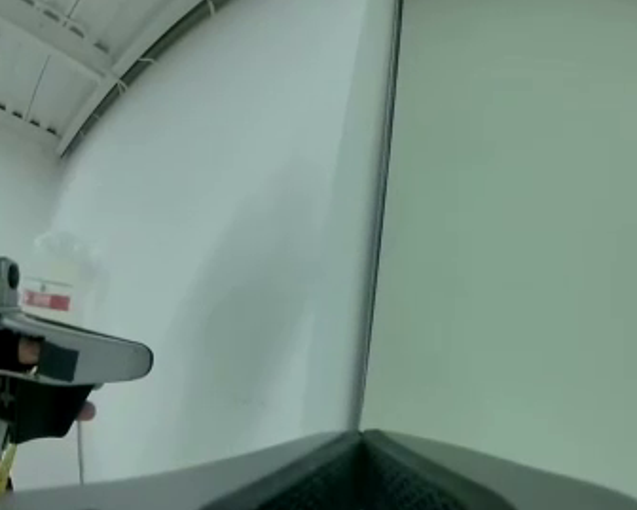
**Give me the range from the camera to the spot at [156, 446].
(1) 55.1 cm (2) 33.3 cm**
1

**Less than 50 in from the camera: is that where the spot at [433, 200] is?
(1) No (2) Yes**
2

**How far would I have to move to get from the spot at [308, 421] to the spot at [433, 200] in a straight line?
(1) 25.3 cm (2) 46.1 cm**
2

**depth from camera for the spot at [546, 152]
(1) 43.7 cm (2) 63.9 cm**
1

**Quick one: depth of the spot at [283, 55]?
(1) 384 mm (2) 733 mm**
2

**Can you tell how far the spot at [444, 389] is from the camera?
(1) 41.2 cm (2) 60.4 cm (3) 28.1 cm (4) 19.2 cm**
1

